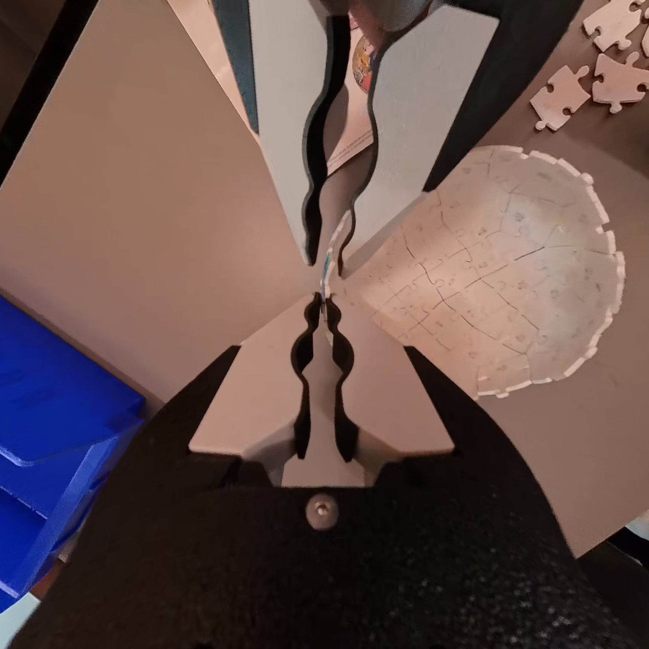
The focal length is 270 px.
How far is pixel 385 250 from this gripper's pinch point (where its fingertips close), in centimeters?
6.7

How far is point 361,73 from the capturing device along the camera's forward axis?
191mm

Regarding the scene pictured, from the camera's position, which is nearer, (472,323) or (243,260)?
(472,323)

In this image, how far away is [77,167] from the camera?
0.222 meters

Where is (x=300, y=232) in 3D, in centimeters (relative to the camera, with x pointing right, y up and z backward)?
(-1.1, 4.3, -12.6)

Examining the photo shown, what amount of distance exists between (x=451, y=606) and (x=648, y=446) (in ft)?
0.972

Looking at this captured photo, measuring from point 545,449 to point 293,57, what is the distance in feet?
0.976

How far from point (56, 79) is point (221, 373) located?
0.299 m

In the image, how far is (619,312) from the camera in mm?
200

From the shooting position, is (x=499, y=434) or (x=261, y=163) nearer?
(x=499, y=434)

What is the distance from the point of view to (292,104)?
0.090 meters

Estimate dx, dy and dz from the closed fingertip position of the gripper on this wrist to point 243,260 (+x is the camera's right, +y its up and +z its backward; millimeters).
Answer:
(-66, 38, -69)

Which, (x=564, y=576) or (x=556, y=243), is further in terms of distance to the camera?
(x=556, y=243)

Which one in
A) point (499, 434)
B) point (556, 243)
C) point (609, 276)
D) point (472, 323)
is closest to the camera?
point (499, 434)

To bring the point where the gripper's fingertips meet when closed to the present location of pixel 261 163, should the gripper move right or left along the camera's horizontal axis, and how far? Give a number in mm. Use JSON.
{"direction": "left", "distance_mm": 48}

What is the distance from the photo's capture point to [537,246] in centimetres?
14.5

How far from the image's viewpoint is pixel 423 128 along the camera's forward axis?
0.267 ft

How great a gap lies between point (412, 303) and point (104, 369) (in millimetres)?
275

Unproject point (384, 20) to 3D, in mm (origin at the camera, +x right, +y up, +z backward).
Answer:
(20, 98, -88)

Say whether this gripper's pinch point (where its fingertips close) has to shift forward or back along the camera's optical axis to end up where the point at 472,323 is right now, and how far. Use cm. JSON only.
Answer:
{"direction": "forward", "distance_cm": 3.0}

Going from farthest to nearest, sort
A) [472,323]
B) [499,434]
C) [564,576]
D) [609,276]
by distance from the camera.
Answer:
[472,323] > [609,276] > [499,434] > [564,576]

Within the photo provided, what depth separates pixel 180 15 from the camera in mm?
197

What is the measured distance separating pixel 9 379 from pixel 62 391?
0.095 feet

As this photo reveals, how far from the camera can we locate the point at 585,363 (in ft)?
0.682

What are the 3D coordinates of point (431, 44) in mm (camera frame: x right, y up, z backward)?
(27, 70, -68)

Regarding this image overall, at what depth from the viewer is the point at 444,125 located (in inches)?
3.11

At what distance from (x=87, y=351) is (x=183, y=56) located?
0.833 feet
